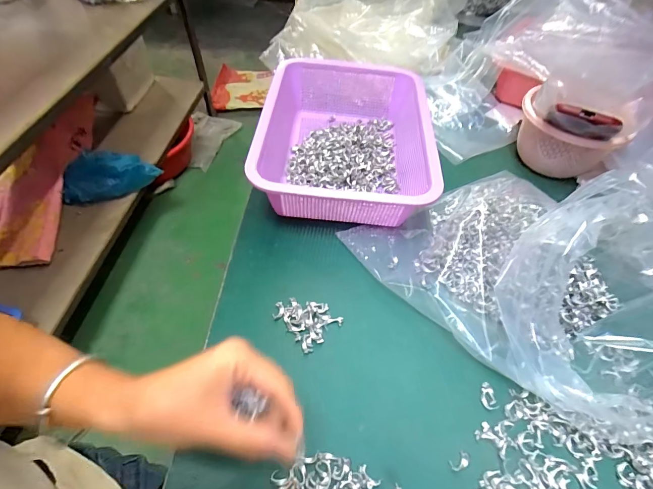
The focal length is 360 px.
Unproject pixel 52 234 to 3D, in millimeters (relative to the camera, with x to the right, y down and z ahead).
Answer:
(-764, -29, 1003)

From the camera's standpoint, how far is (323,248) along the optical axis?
1.436ft

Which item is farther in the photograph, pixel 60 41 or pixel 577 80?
pixel 60 41

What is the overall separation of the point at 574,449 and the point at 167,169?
58.09 inches

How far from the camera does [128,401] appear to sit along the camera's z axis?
22.9cm

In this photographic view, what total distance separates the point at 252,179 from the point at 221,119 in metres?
1.450

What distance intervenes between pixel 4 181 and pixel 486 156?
1.312m

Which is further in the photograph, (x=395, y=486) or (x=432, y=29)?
(x=432, y=29)

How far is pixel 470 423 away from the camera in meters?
0.324

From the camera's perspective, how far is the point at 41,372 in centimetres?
26.3

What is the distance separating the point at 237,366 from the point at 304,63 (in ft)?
1.555

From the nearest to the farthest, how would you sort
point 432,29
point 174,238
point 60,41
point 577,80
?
point 577,80 < point 432,29 < point 60,41 < point 174,238

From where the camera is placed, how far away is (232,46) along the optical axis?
1867mm

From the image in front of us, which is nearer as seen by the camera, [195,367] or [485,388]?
[195,367]

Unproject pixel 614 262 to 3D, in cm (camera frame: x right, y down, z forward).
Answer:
(34.0, 2.2, 42.4)

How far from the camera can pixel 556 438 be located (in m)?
0.318

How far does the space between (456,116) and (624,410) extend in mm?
456

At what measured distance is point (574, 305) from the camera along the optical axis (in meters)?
0.362

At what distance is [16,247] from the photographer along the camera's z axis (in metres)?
0.979

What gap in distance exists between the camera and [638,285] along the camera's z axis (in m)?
0.419

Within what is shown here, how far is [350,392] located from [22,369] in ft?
0.844

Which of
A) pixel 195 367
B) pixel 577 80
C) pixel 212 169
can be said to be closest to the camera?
pixel 195 367

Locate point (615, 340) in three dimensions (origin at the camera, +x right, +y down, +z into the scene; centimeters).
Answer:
(27.3, 9.0, 34.0)
